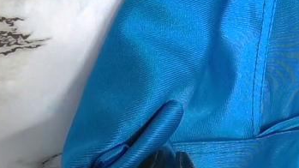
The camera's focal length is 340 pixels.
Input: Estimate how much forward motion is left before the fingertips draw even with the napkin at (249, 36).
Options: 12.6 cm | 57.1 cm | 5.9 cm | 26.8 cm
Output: 5.9 cm
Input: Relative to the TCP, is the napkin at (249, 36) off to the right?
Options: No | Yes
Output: Yes
